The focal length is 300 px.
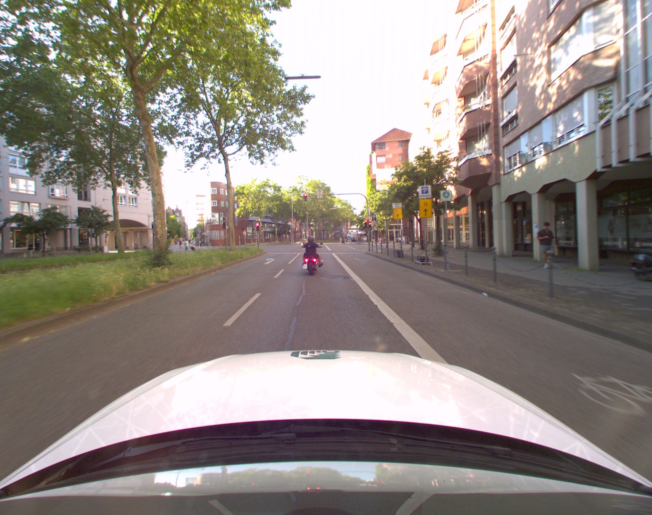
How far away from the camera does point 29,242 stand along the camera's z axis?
36.2 meters

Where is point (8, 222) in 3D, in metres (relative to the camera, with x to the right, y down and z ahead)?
(-31.47, -3.36, 27.86)

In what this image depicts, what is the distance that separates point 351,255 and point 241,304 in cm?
1716

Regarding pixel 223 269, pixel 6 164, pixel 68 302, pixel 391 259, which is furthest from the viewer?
pixel 6 164

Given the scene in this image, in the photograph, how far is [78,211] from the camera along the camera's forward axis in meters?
37.4

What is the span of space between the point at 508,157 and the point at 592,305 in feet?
44.5

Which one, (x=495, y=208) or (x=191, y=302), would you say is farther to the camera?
(x=495, y=208)

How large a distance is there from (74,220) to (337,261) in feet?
123

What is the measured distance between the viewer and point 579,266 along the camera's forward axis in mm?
11223

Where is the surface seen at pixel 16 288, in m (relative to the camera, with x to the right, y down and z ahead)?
(-6.77, 0.66, 6.26)

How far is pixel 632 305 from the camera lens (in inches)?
236

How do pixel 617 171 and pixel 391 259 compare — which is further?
pixel 391 259

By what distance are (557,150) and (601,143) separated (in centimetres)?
245

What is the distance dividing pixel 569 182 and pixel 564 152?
5.91ft

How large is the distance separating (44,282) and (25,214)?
40.1 metres

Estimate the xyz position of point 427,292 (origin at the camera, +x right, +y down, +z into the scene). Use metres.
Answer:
(2.66, 0.90, 8.15)

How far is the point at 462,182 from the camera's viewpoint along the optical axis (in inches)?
836

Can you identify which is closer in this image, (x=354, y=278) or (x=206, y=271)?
(x=354, y=278)

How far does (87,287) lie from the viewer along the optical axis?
22.2ft

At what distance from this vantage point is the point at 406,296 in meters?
7.73

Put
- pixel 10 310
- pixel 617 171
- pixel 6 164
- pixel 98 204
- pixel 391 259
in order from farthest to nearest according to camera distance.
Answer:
pixel 98 204 → pixel 6 164 → pixel 391 259 → pixel 617 171 → pixel 10 310

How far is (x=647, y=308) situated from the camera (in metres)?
5.77

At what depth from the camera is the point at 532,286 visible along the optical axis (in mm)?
8080
